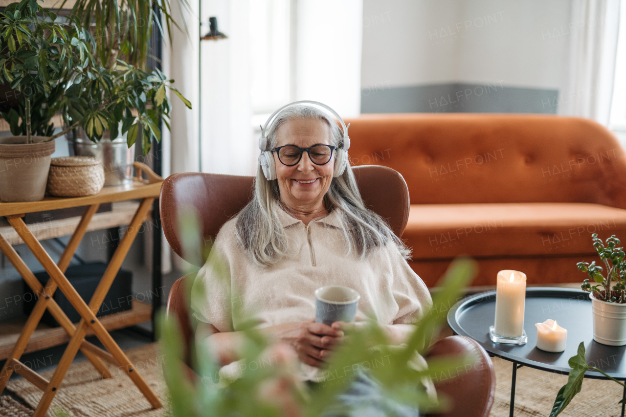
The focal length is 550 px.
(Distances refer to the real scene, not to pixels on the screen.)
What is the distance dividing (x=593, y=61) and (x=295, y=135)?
286cm

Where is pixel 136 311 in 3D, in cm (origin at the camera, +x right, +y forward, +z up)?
(-77, 238, -45)

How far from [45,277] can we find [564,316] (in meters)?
1.84

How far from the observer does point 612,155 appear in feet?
9.40

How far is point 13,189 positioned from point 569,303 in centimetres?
175

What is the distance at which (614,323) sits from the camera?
4.63 feet

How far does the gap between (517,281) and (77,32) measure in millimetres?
1454

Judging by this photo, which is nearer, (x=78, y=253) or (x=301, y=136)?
(x=301, y=136)

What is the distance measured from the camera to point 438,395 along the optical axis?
117cm

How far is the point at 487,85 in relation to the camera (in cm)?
435

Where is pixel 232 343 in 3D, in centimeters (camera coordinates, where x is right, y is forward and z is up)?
(-17, 117, -29)

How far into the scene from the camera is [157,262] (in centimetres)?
236

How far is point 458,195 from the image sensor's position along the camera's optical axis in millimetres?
2951

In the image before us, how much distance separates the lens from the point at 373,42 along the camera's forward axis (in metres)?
4.07

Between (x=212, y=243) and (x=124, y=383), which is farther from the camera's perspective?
(x=124, y=383)

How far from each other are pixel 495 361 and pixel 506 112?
2519mm

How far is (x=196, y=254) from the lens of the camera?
315mm

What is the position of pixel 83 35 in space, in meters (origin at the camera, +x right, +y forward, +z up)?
(-0.69, 1.64, 0.52)

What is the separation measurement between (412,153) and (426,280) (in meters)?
0.77

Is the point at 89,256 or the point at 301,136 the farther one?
the point at 89,256

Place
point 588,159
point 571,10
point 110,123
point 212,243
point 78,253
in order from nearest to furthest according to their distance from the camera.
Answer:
1. point 212,243
2. point 110,123
3. point 78,253
4. point 588,159
5. point 571,10

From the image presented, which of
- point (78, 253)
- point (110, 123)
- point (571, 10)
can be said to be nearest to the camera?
point (110, 123)

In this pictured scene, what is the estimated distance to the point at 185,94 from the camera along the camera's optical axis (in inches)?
106
